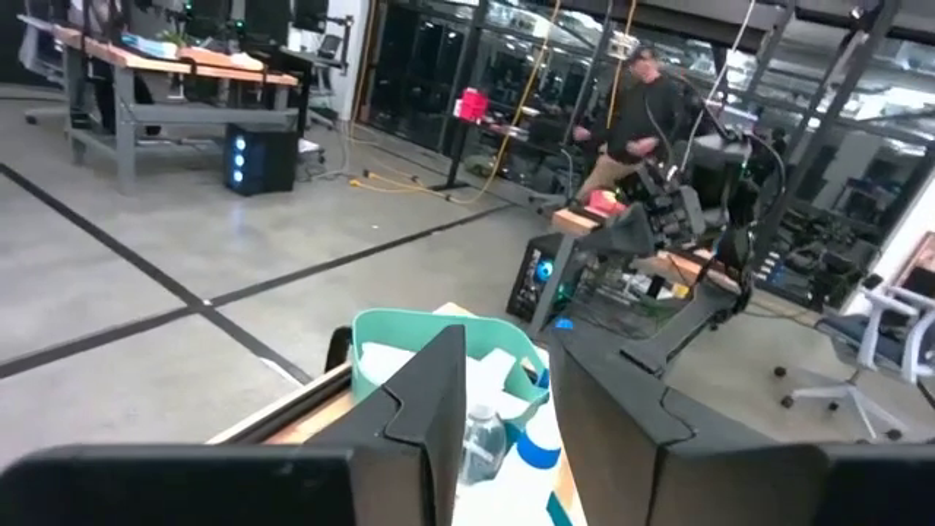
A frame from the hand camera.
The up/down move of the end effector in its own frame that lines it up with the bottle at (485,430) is 24 centimeters down.
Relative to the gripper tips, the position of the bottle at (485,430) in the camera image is lower.
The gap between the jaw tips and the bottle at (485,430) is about 36 centimeters.
